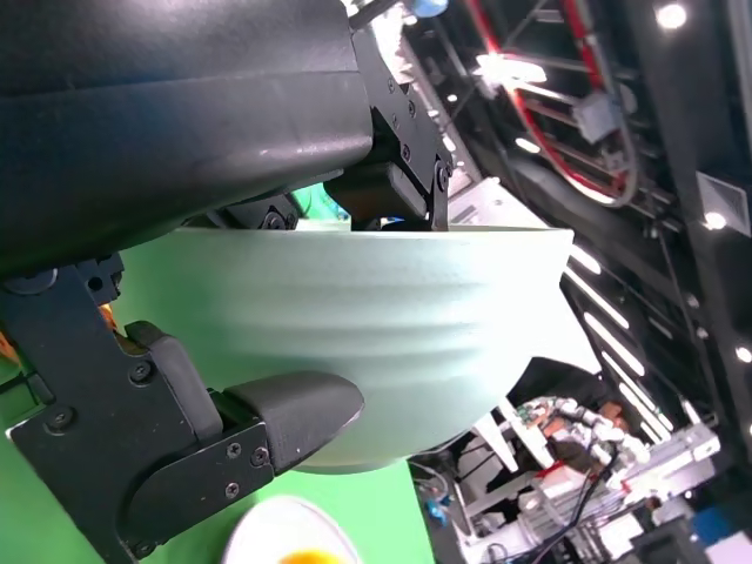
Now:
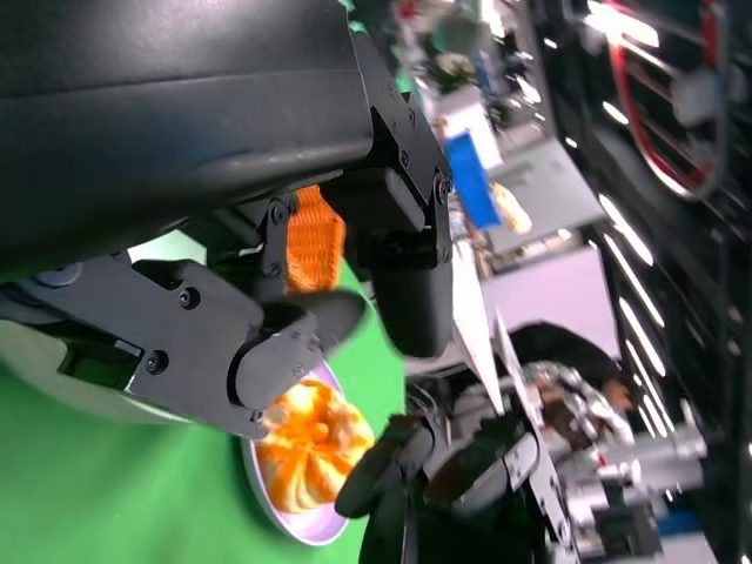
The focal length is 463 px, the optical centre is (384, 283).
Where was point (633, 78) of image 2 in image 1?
[535, 112]
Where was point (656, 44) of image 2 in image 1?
[544, 79]
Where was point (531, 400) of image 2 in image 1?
[535, 439]
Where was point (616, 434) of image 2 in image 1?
[629, 453]
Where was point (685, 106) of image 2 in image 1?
[589, 126]
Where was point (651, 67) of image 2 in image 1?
[548, 100]
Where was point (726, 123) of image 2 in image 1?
[628, 133]
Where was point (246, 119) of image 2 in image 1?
moved
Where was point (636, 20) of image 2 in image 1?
[522, 62]
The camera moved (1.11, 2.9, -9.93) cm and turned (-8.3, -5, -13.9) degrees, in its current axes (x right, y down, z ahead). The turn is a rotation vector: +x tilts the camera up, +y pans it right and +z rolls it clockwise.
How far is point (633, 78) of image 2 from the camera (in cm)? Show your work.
Same point in image 1: (535, 112)
Lens distortion: small
Without the rotation = (535, 112) rotated by (8.3, 5, 13.9) degrees = (642, 75)
Shift in x = 642 - 633 = 9 px, too small to triangulate
Estimated depth ~ 450.2 cm
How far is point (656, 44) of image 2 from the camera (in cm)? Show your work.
Same point in image 1: (544, 79)
Lens distortion: small
Without the rotation = (544, 79) rotated by (8.3, 5, 13.9) degrees = (664, 39)
Shift in x = 664 - 656 = 8 px, too small to triangulate
Estimated depth ~ 401.7 cm
